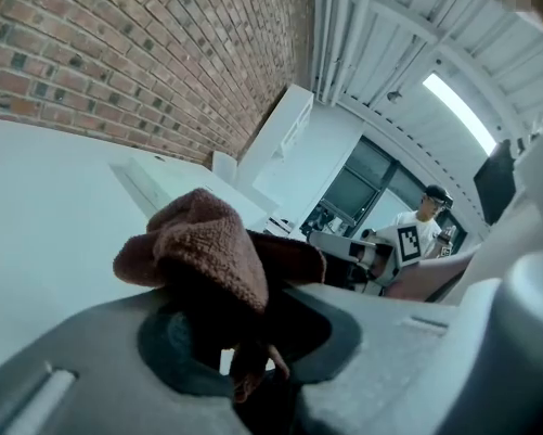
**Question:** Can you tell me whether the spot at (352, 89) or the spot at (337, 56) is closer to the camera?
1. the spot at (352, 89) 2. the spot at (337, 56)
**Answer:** 2. the spot at (337, 56)

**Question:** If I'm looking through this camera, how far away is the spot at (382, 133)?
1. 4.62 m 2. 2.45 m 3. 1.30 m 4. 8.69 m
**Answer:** 2. 2.45 m

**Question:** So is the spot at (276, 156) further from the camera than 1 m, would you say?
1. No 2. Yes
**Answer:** 2. Yes

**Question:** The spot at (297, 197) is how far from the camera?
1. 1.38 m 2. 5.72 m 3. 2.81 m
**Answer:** 3. 2.81 m

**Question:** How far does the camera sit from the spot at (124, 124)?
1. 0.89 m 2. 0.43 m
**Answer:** 2. 0.43 m

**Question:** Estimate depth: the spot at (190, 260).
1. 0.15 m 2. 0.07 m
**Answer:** 2. 0.07 m

